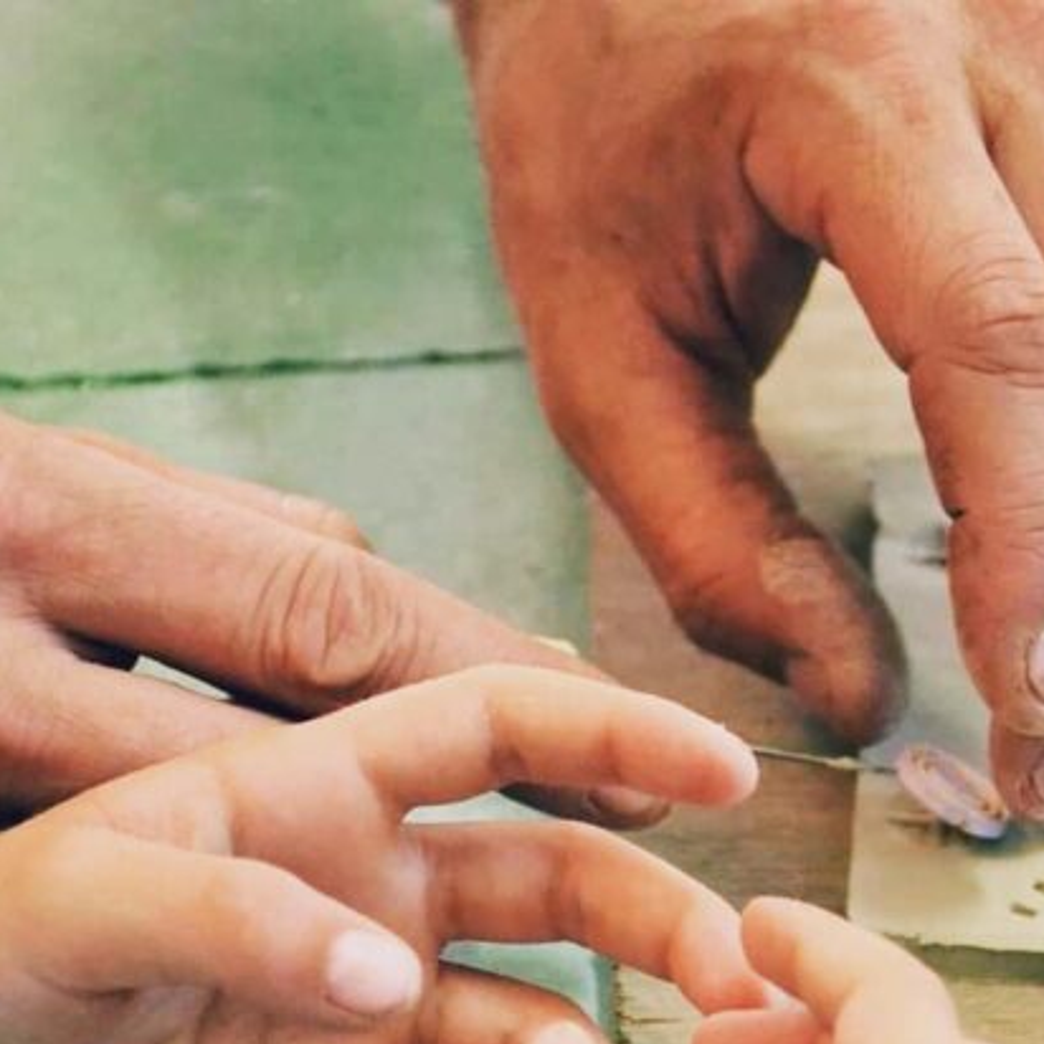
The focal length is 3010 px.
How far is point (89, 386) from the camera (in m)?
0.478
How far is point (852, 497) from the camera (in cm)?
44.9
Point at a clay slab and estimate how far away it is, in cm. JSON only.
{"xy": [956, 720], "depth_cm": 40.6}
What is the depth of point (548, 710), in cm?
33.5
